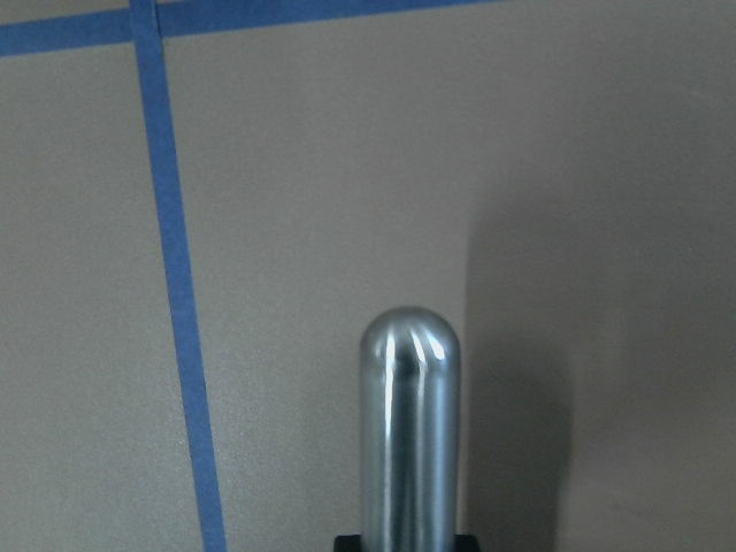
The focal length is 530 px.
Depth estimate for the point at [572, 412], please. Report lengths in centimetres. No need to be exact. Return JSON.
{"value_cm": 16}
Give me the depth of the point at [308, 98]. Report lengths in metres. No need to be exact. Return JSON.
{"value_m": 0.16}
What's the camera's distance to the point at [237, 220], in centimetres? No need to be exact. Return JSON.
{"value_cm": 17}
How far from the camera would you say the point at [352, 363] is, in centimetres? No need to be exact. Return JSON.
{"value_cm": 17}
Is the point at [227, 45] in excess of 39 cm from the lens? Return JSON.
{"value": false}
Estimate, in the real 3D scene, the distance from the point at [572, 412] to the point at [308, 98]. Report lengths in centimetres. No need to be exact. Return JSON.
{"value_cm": 12}
